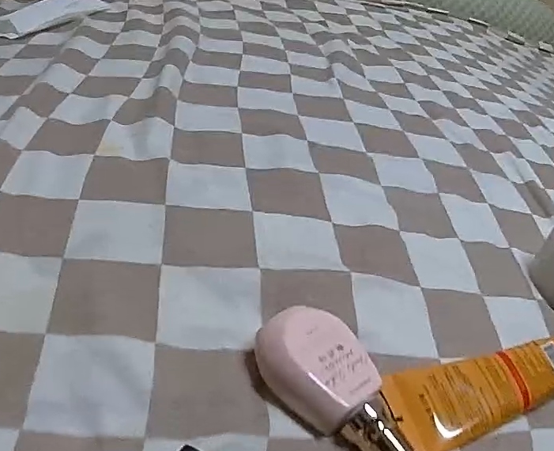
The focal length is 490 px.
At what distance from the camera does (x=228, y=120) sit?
0.296 m

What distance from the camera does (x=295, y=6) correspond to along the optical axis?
0.601 meters

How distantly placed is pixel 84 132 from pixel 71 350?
14.6 centimetres

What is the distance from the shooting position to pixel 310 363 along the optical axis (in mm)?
151

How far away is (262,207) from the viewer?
0.233 m

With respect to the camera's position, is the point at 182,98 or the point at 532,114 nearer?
the point at 182,98

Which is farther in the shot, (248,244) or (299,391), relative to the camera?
(248,244)

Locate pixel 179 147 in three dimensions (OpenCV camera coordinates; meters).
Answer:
(-0.051, -0.043, 0.259)

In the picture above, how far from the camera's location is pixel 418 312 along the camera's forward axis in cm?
20.7

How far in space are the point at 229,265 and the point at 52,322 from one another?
2.94 inches

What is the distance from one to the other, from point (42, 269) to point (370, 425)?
134 millimetres

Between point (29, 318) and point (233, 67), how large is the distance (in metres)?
0.276

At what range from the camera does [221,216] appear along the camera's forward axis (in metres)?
0.221

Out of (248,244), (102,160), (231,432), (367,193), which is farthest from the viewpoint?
(367,193)

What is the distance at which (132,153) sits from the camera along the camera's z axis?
244 millimetres

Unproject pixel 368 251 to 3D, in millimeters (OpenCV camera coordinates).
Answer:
(43, 11, 227)

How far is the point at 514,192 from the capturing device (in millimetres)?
317

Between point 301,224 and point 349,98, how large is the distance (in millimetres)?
178

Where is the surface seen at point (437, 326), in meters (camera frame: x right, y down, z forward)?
(0.071, 0.040, 0.203)

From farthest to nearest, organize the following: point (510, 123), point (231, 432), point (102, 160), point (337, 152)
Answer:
1. point (510, 123)
2. point (337, 152)
3. point (102, 160)
4. point (231, 432)

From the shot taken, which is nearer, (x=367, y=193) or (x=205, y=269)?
(x=205, y=269)

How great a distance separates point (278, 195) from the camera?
0.244 m

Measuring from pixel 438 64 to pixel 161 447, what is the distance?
52.2 centimetres
